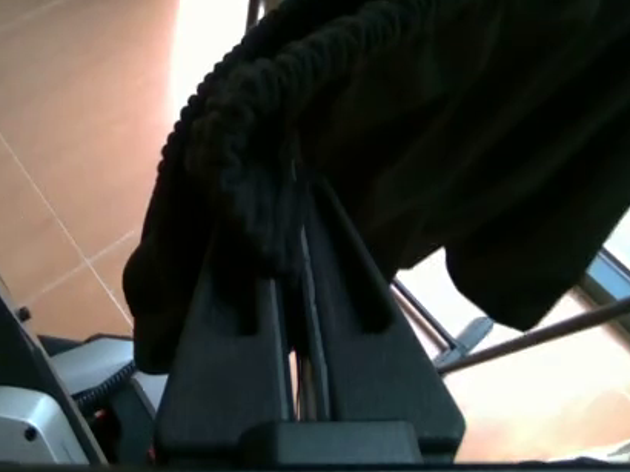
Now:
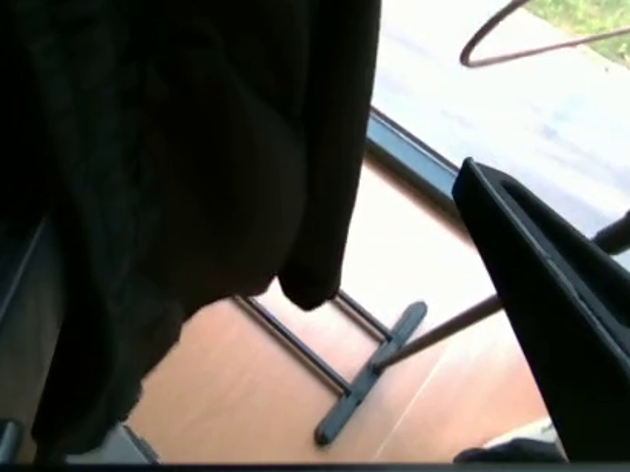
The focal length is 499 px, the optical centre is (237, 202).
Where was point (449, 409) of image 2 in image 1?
[504, 425]
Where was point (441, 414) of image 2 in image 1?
[496, 428]
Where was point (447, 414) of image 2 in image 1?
[502, 429]
